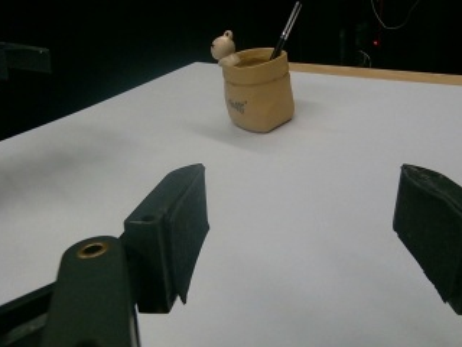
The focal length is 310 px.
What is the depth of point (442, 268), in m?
0.076
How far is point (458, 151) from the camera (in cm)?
27.2
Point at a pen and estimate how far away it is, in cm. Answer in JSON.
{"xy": [279, 46], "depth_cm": 34.4}
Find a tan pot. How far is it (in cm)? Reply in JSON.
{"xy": [257, 81], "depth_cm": 32.3}
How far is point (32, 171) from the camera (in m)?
0.367
